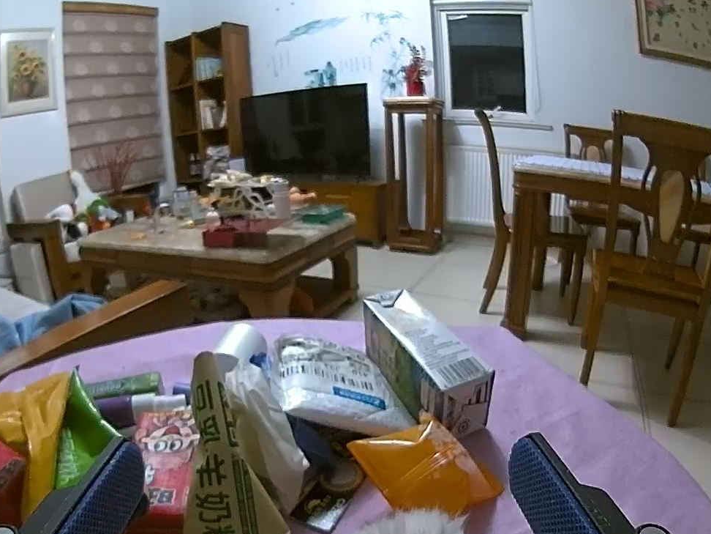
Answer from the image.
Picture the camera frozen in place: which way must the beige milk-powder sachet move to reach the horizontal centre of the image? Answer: Right
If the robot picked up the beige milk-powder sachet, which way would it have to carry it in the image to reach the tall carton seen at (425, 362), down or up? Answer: Up
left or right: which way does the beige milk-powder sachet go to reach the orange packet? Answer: Right
